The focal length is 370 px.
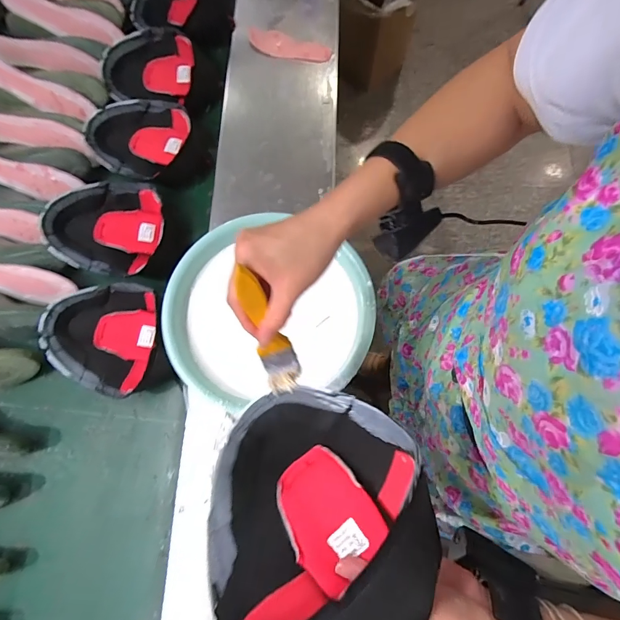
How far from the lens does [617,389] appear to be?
0.176 metres

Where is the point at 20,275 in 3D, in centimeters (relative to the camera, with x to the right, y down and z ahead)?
(-50.9, -6.0, 64.9)

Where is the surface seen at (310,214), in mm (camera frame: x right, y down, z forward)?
(1, -79, 303)

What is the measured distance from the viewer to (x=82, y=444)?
0.629 m

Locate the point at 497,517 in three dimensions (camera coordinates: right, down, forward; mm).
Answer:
(202, 224, 398)

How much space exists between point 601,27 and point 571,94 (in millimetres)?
37

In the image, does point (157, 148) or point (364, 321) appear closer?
point (364, 321)

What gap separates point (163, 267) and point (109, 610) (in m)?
0.556

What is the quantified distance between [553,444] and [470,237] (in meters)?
1.421

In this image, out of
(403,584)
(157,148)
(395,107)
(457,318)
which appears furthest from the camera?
(395,107)

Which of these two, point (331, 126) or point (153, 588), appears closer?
point (153, 588)

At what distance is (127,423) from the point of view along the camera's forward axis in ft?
2.078

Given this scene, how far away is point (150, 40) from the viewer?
0.764 metres

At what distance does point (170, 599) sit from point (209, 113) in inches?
35.37

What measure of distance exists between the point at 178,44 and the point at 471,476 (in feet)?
3.043

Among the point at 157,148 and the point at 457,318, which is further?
the point at 157,148

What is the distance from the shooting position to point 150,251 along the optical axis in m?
0.691

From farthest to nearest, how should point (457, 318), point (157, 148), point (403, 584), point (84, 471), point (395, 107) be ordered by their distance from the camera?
point (395, 107)
point (157, 148)
point (84, 471)
point (457, 318)
point (403, 584)

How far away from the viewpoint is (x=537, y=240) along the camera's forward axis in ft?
0.730

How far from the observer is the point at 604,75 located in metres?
0.223

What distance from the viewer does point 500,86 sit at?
31.9cm

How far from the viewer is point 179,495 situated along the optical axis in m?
0.588

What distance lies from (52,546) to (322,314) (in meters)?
0.574
